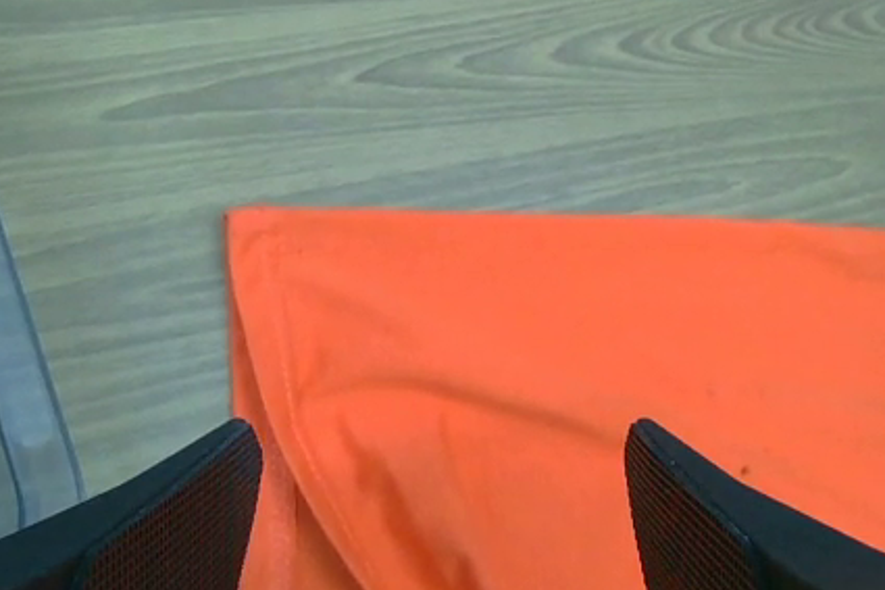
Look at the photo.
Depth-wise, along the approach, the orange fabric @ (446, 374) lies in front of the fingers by 10.5 centimetres.
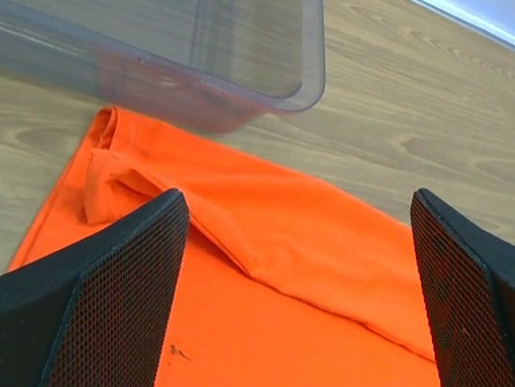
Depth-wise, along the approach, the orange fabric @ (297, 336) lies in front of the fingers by 3.5 centimetres.
